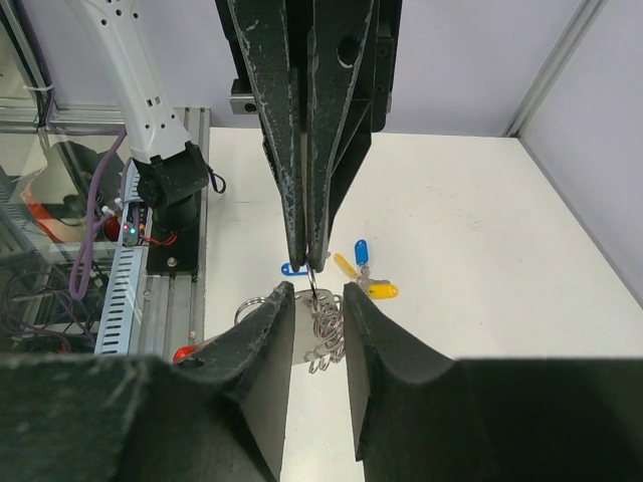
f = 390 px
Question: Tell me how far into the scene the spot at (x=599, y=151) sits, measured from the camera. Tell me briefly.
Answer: The estimated depth of the spot at (x=599, y=151) from the camera is 29.3 in.

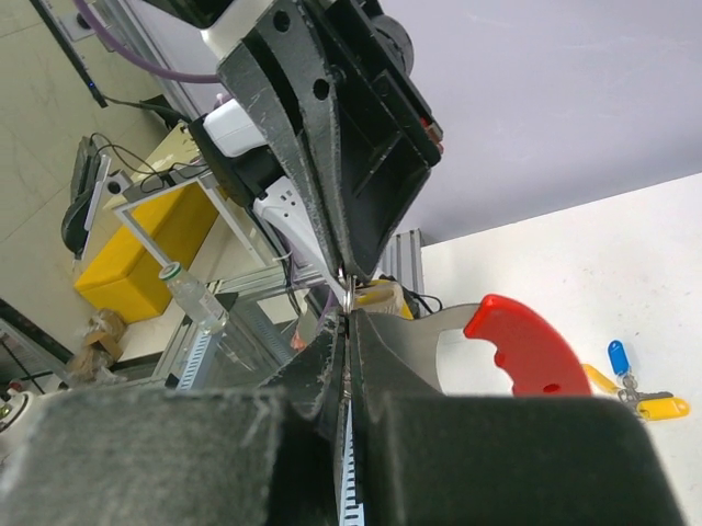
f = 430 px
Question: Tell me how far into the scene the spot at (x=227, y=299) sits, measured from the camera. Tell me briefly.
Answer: The estimated depth of the spot at (x=227, y=299) from the camera is 38.1 in.

